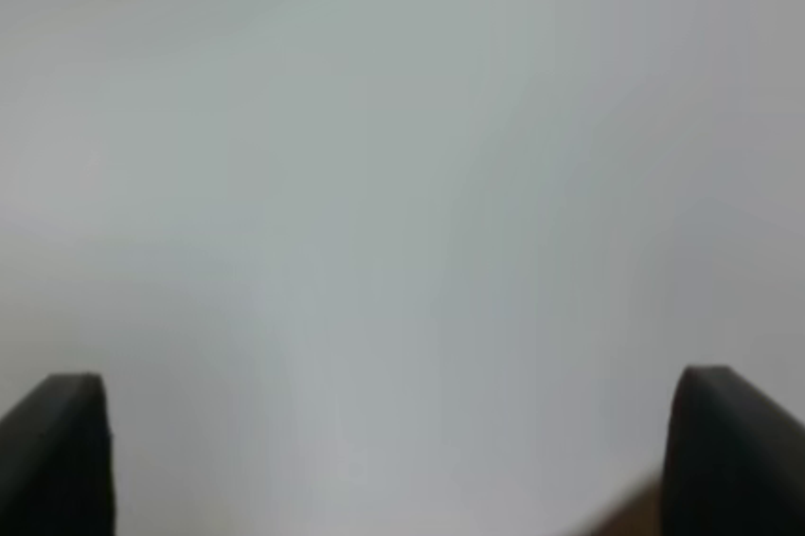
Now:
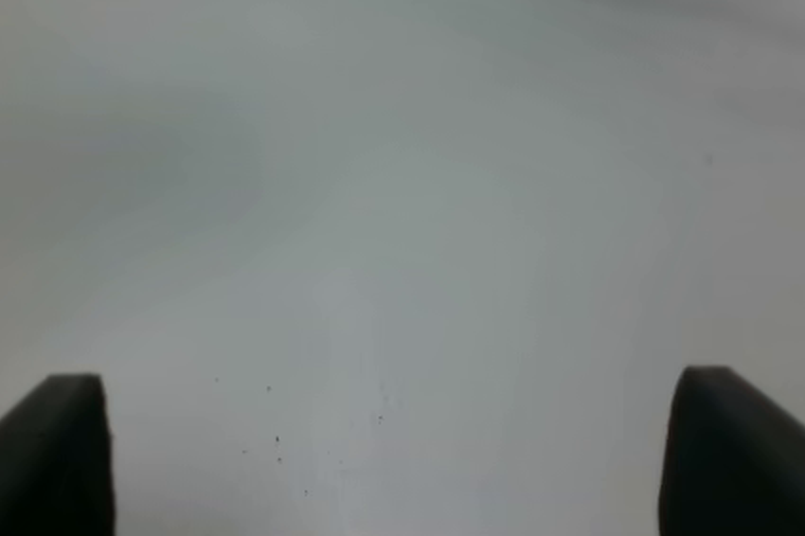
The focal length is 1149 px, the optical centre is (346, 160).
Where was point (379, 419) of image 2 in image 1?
[359, 245]
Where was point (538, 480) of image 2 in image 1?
[535, 312]
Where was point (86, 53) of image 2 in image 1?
out of view
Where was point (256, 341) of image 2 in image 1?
[218, 154]
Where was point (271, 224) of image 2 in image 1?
[234, 11]
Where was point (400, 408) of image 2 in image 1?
[383, 232]
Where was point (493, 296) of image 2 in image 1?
[494, 102]
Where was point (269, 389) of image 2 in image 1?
[234, 210]
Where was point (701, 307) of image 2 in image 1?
[733, 116]
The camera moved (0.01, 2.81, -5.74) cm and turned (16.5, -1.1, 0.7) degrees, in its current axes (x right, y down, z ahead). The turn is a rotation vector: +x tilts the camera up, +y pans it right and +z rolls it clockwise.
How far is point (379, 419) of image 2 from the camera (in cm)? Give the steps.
In image 1: (359, 245)
Lens distortion: small
Corrected for the turn = (359, 245) rotated by (-16.5, 1.1, -0.7) degrees = (386, 595)
Parallax in y = 595 - 419 = 176 px
Pixels from centre = 595 - 160 = 435 px
Depth = (focal length * move down - pixels from centre * move ahead) / parallax = (1149 * 2.81 - 435 * (-5.74)) / 176 = (3228.69 - (-2496.9)) / 176 = 5725.59 / 176 = 32.5 cm
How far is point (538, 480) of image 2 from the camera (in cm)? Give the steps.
In image 1: (535, 312)
Lens distortion: small
Corrected for the turn = (535, 312) rotated by (-16.5, 1.1, -0.7) degrees = (579, 671)
Parallax in y = 671 - 480 = 191 px
Pixels from centre = 671 - 160 = 511 px
Depth = (focal length * move down - pixels from centre * move ahead) / parallax = (1149 * 2.81 - 511 * (-5.74)) / 191 = (3228.69 - (-2933.14)) / 191 = 6161.83 / 191 = 32.3 cm
